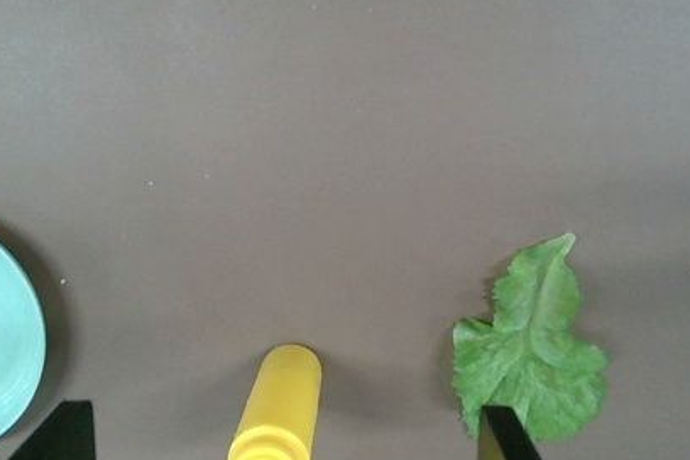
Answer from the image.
Q1. quick one: does the yellow squeeze bottle have to move left or right to line up with the gripper?
A. right B. left
A1. A

Q2. in the image, relative to the yellow squeeze bottle, is the leaf left or right?
A. right B. left
A2. A

Q3. Considering only down and up in the image, which one brings the gripper closer to the yellow squeeze bottle?
A. down B. up
A3. A

Q4. The leaf is the goal: which vertical direction on screen gets the yellow squeeze bottle there?
A. up B. down
A4. A

